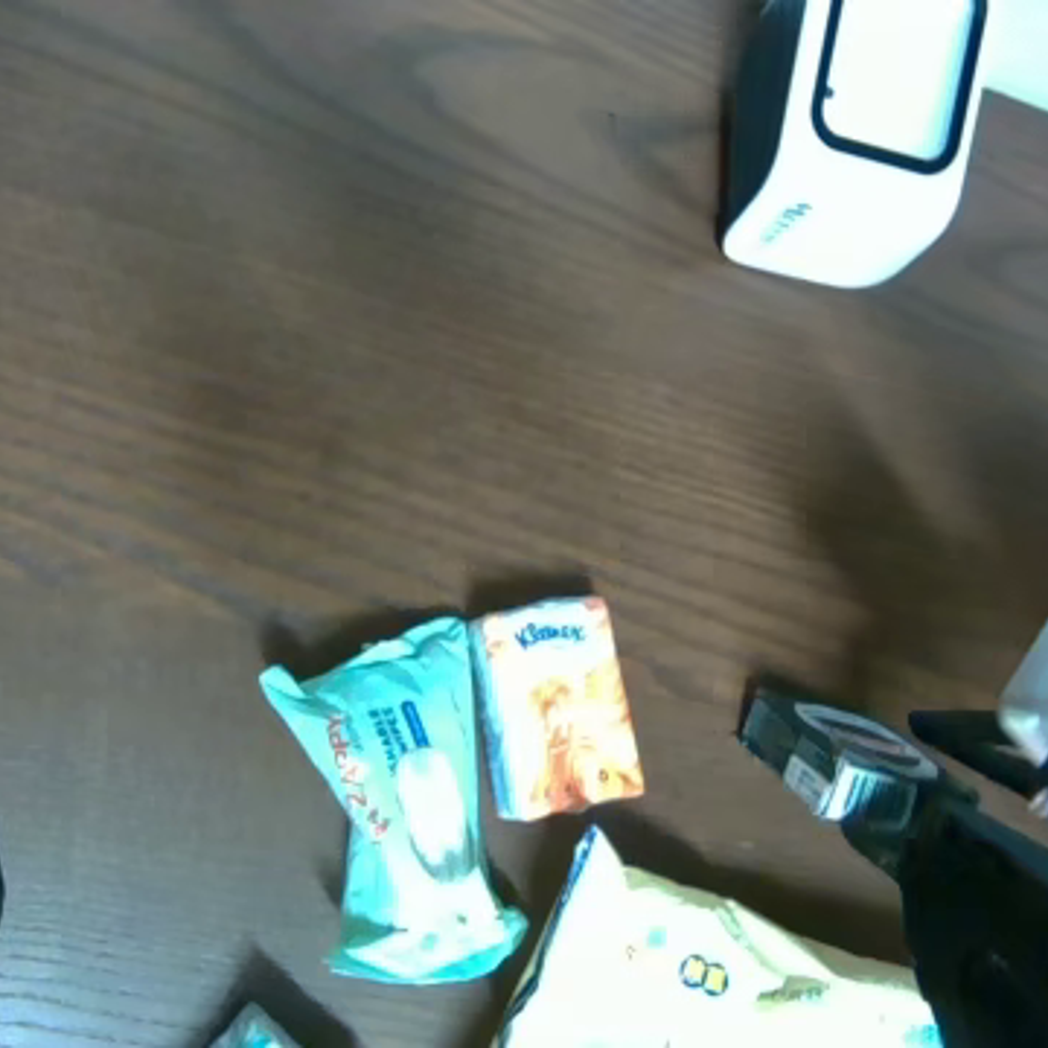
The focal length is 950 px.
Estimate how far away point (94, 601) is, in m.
0.332
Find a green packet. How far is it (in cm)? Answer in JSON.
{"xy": [379, 714], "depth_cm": 31.6}
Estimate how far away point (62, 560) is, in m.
0.332
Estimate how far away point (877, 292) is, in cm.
45.4
